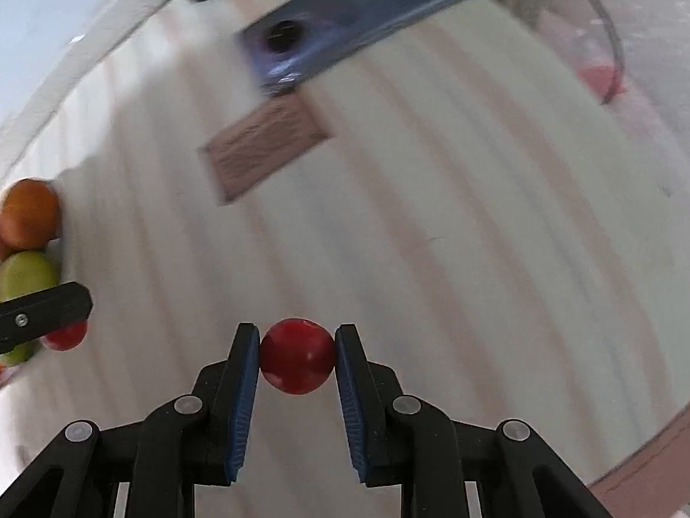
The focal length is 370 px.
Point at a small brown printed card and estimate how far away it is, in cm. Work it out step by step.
Location: (283, 128)
Edges: (215, 174), (311, 109)
Span in the image = sqrt((311 - 215)**2 + (174 - 109)**2) = 116 px
True span ~ 6.9 cm
Depth = focal length * true span / span in the image = 370 * 6.9 / 116 = 22.0 cm
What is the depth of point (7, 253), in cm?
22.9
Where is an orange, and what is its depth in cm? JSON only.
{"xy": [29, 216], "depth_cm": 21.1}
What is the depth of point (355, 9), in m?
0.20
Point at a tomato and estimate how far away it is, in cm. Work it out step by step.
Location: (296, 353)
Edges: (264, 337), (329, 374)
Span in the image = sqrt((329 - 264)**2 + (374 - 337)**2) = 75 px
True span ~ 2.5 cm
Depth = focal length * true span / span in the image = 370 * 2.5 / 75 = 12.3 cm
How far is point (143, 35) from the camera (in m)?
0.30
